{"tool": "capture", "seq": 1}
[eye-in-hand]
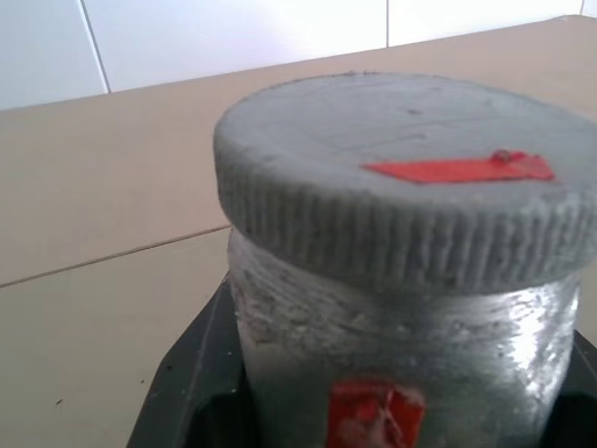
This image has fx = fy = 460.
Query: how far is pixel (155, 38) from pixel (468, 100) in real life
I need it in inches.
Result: Pixel (468, 100) and pixel (155, 38) sit about 23.9 inches from each other.
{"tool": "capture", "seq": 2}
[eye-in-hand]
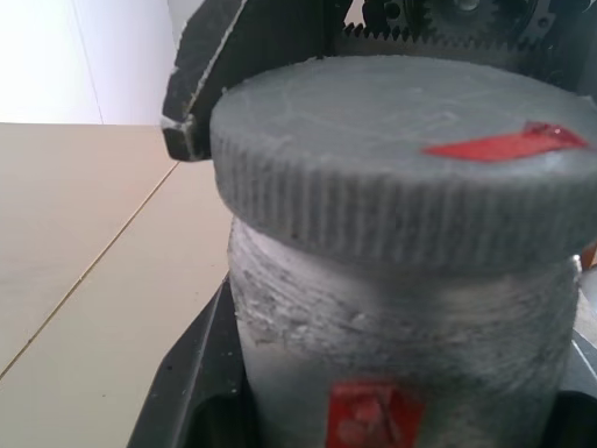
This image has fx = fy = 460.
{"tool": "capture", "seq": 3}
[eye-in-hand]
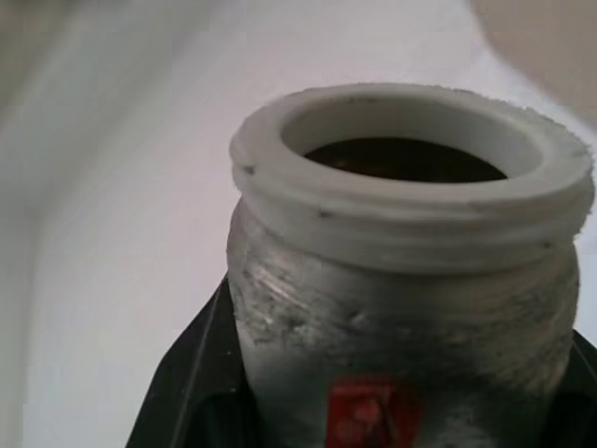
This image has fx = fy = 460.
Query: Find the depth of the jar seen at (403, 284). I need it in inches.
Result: The distance between the camera and the jar seen at (403, 284) comes out to 2.0 inches.
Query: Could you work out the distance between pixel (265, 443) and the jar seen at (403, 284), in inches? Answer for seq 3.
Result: A straight line from pixel (265, 443) to the jar seen at (403, 284) would be 1.3 inches long.
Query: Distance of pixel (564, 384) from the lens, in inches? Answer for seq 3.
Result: From the lens, pixel (564, 384) is about 2.4 inches away.
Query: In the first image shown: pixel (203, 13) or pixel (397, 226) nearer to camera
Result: Depth-wise, of pixel (203, 13) and pixel (397, 226), the nearer is pixel (397, 226).
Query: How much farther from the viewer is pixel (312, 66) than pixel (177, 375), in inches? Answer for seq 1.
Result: The difference in camera distance, pixel (312, 66) minus pixel (177, 375), is 22.7 inches.
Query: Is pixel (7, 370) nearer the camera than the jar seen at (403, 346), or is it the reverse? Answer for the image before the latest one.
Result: Of the two, pixel (7, 370) and the jar seen at (403, 346), the one nearest the camera is the jar seen at (403, 346).
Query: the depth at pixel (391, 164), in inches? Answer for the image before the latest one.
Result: Seen from the camera, pixel (391, 164) lies at a depth of 2.0 inches.
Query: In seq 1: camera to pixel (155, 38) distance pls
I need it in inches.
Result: Seen from the camera, pixel (155, 38) lies at a depth of 23.4 inches.
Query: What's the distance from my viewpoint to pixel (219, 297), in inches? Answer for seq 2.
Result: From where the picture was taken, pixel (219, 297) is about 3.0 inches away.
